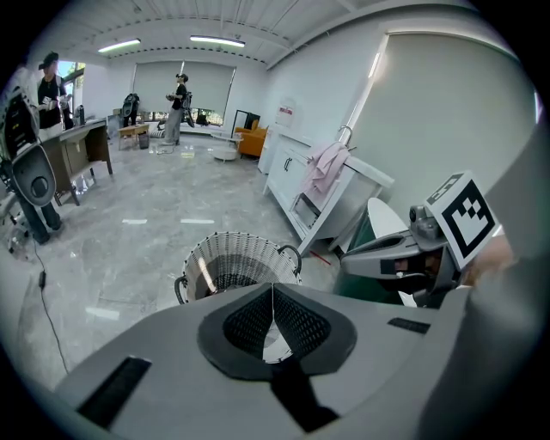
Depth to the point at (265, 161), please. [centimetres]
213.8 cm

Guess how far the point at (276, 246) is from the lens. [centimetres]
50.6 cm

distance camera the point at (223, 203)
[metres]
1.289 m

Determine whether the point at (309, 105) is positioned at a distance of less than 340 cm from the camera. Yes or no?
yes

